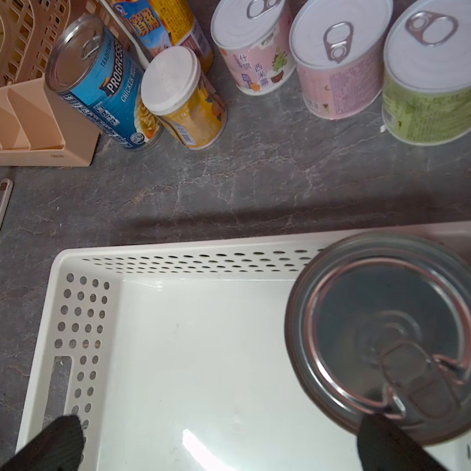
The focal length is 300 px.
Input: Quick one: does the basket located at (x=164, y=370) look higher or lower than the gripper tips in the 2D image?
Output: Higher
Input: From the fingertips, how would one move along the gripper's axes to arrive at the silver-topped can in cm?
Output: Right: 7.9 cm, up: 0.2 cm, forward: 4.4 cm
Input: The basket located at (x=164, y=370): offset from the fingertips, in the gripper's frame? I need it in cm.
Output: Left: 5.4 cm, down: 14.0 cm, forward: 16.5 cm
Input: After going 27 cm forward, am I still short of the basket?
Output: No
